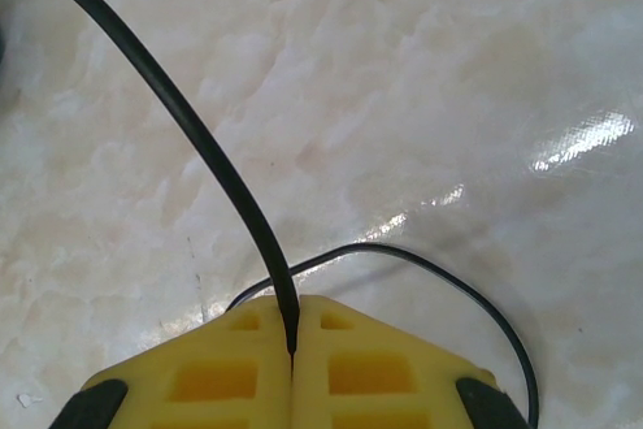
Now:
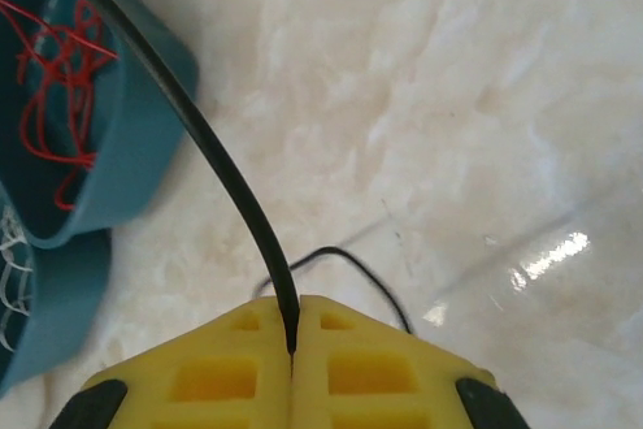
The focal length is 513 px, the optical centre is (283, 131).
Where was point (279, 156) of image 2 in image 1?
[83, 169]
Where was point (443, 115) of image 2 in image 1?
[264, 162]
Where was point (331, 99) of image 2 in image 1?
[152, 119]
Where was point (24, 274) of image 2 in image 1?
out of view
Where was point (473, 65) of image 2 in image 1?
[301, 118]
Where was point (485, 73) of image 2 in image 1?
[310, 129]
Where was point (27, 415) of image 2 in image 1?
out of view
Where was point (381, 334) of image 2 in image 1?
on the gripper
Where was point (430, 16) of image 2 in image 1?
[268, 57]
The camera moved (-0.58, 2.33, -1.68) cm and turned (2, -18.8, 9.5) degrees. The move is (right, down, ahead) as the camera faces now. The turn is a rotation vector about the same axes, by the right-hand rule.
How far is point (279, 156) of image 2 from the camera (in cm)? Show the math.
Same point in image 1: (83, 169)
Lens distortion: small
Without the rotation = (83, 169) rotated by (-2, 18.8, -9.5) degrees = (269, 201)
Shift in y = 201 - 156 = 45 px
Pixels from centre = 201 - 131 = 70 px
Depth = (focal length * move down - pixels from centre * move ahead) / shift = (513 * 2.33 - 70 * (-1.68)) / 45 = (1195.29 - (-117.6)) / 45 = 1312.89 / 45 = 29.2 cm
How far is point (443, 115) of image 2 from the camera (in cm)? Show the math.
Same point in image 1: (264, 162)
Lens distortion: small
Without the rotation = (264, 162) rotated by (-2, 18.8, -9.5) degrees = (443, 170)
Shift in y = 170 - 115 = 55 px
Pixels from centre = 170 - 131 = 39 px
Depth = (focal length * move down - pixels from centre * move ahead) / shift = (513 * 2.33 - 39 * (-1.68)) / 55 = (1195.29 - (-65.52)) / 55 = 1260.81 / 55 = 22.9 cm
